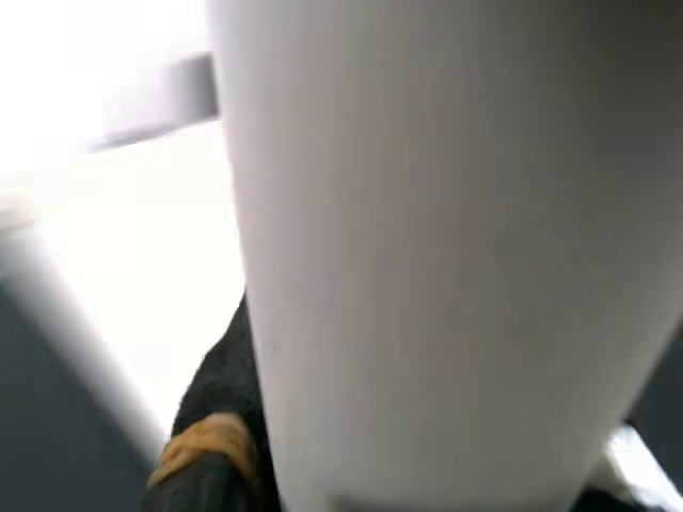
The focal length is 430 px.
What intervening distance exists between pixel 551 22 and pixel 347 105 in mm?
26

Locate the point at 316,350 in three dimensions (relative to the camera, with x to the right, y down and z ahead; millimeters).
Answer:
(-4, 15, 67)

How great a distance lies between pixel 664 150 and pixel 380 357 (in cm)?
4.6

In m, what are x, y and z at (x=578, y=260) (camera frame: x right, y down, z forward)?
(0.032, 0.001, 0.058)

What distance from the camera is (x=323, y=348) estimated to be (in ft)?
0.22

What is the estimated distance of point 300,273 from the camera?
6.2cm

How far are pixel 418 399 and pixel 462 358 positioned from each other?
0.42 inches

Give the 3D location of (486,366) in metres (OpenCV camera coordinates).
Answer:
(0.022, 0.017, 0.064)

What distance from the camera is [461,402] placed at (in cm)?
6.8

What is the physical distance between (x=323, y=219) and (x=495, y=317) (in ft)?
0.09

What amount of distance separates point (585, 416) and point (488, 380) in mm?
18

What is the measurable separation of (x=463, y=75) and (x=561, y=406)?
0.172 feet

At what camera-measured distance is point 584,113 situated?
51 mm

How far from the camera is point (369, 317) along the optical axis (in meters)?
0.06

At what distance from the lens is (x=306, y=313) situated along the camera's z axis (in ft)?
0.21

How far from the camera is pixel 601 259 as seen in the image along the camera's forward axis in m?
0.06

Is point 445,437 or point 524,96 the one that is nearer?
point 524,96

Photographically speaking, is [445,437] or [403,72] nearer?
[403,72]

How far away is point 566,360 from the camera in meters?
0.06

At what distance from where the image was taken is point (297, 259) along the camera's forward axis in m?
0.06
